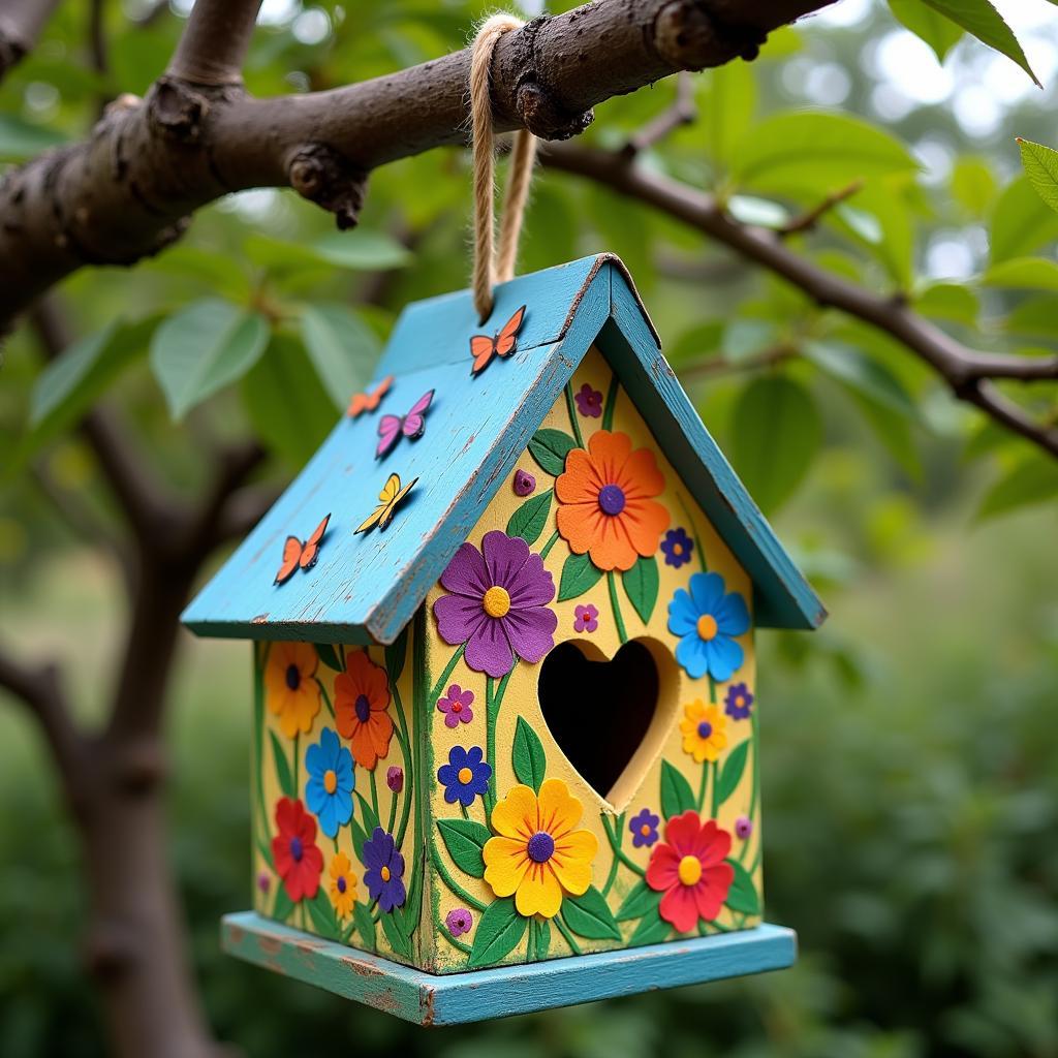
Question: Determine the physical width of the birdhouse at column 507, row 674. Give it in centimetres. A rough figure will do.
Answer: 18

Question: The blue base platform — real length, in centimetres? A rough figure will do.
Answer: 17

Question: What's the range from the camera to the butterfly cutout at column 301, row 553, in centimetres? A rough figure will do.
Answer: 60

Question: how far apart the blue base platform at column 504, row 978 and the twine rope at column 487, row 174
Give it in centimetres. A rough figure will do.
Answer: 23

Question: how long is the butterfly cutout at column 301, row 553 actually, not in the image
Give it in centimetres. A rough figure will do.
Answer: 3

Question: Say how far the butterfly cutout at column 301, row 553 is from the birdhouse at column 507, row 674. Give it in centimetres. A rough figure will do.
Answer: 8

